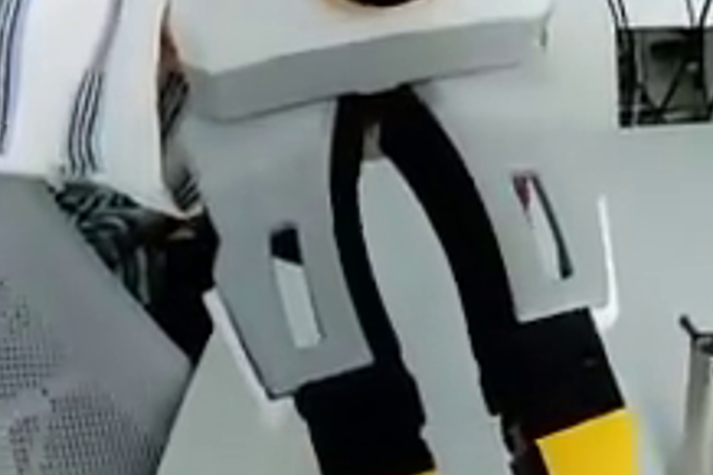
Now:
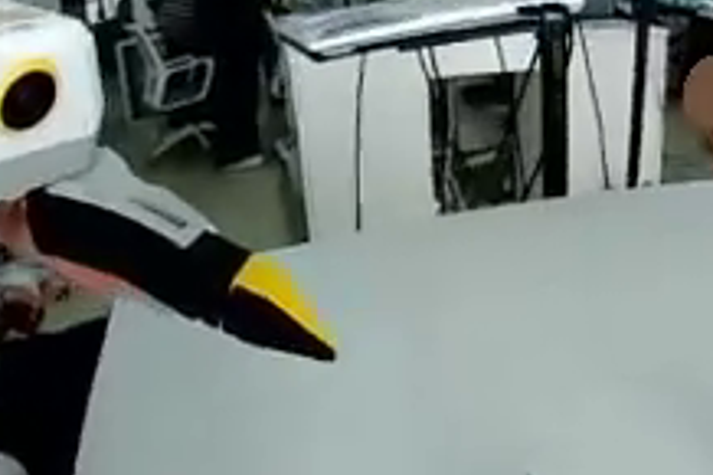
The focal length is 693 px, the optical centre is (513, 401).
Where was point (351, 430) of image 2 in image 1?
hidden
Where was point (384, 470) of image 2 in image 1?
hidden
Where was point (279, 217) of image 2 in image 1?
hidden
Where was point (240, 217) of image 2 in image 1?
hidden
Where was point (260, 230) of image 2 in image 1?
hidden
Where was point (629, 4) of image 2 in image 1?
out of view
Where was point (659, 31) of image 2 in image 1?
out of view
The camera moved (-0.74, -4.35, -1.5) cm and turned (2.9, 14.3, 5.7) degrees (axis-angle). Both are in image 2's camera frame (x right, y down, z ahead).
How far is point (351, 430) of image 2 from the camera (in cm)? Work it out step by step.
Match in image 1: hidden, so can't triangulate
Estimated depth ≈ 34.9 cm
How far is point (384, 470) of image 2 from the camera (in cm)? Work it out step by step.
Match in image 1: hidden, so can't triangulate
Estimated depth ≈ 32.5 cm
